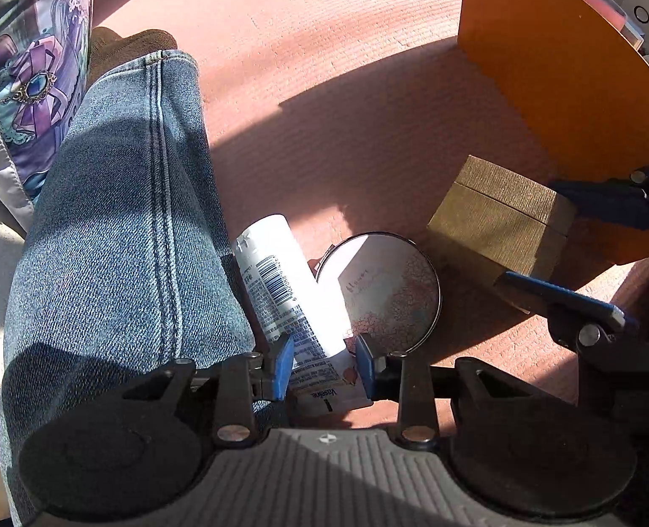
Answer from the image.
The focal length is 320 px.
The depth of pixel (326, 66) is 8.3 inches.
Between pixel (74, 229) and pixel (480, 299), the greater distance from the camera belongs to pixel (480, 299).
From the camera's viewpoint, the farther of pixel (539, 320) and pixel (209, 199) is pixel (209, 199).
